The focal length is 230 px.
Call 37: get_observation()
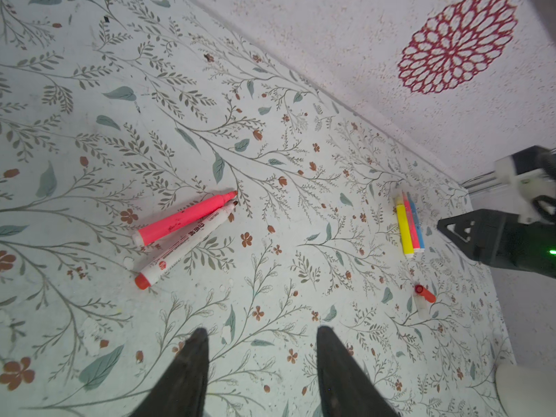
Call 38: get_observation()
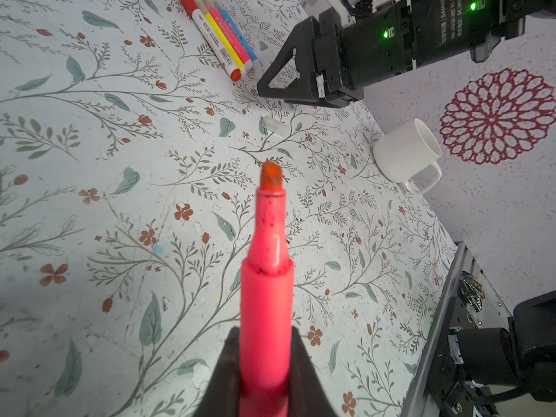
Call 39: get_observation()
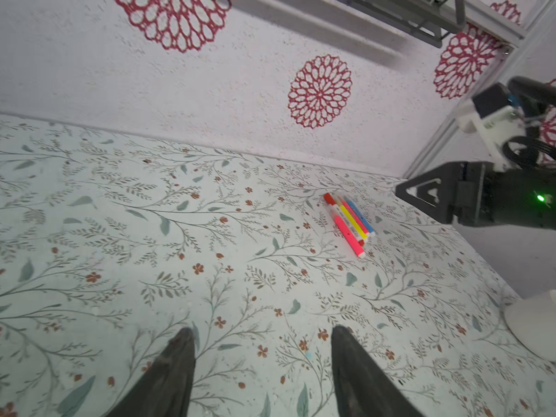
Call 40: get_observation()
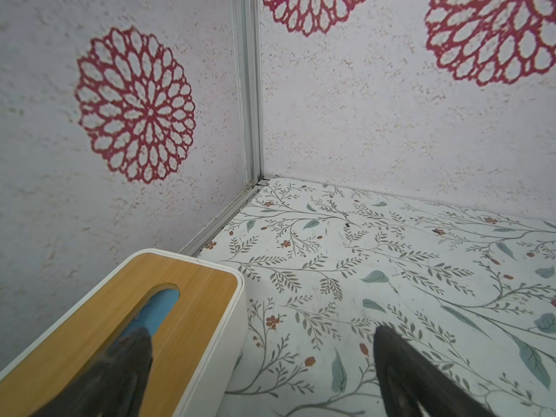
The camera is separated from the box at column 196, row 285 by 19.6 cm.
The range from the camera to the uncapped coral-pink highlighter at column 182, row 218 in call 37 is 23.8 cm.
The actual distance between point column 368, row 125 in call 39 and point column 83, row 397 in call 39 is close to 77.3 cm.
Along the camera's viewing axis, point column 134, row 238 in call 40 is 30.5 cm out.
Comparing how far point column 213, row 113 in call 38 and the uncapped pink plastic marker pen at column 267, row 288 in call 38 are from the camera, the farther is point column 213, row 113 in call 38.
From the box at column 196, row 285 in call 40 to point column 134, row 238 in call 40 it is 16.7 cm.
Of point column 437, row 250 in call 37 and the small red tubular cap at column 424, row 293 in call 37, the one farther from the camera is point column 437, row 250 in call 37.
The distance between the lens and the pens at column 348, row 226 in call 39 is 50.8 cm.
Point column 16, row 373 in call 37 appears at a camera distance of 15.4 cm.
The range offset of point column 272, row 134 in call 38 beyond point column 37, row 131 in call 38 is 16.5 cm.
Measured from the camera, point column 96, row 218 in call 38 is 16.4 cm away.
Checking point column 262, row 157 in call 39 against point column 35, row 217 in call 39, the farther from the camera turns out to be point column 262, row 157 in call 39.
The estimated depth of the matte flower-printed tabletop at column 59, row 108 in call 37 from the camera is 21.5 cm.
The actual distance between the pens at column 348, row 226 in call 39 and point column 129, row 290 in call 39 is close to 40.6 cm.
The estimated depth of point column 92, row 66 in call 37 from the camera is 24.3 cm.
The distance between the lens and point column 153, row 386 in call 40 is 6.9 cm.
